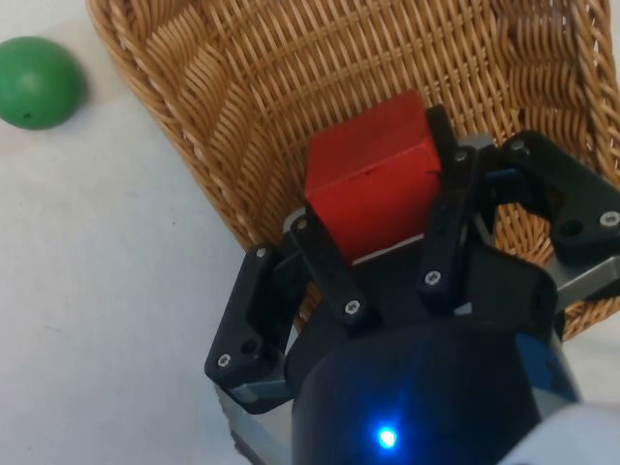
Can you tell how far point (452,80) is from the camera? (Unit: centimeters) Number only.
31.5

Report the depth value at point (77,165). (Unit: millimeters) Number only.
334

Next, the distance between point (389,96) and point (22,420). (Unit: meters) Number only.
0.365

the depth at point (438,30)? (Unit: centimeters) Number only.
30.0

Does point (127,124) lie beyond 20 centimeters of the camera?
Yes.

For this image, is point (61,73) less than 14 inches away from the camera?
Yes.

